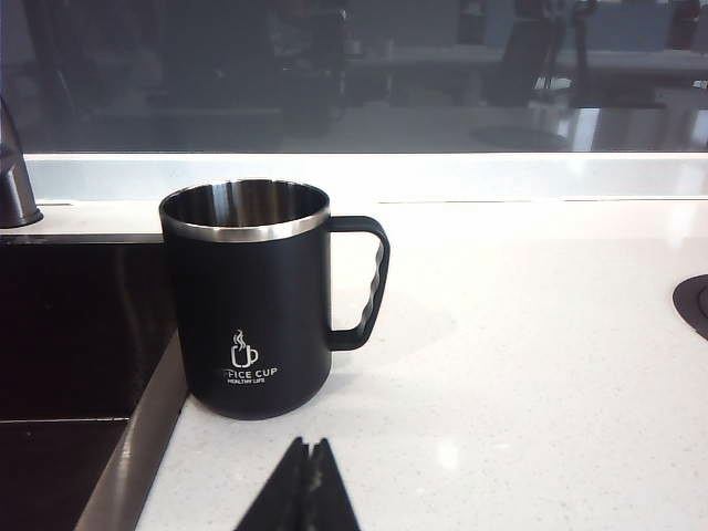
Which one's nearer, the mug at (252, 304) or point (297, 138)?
the mug at (252, 304)

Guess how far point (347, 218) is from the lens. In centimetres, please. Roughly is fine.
26 cm

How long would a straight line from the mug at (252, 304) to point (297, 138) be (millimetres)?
403 mm

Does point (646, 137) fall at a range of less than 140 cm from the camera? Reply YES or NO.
YES

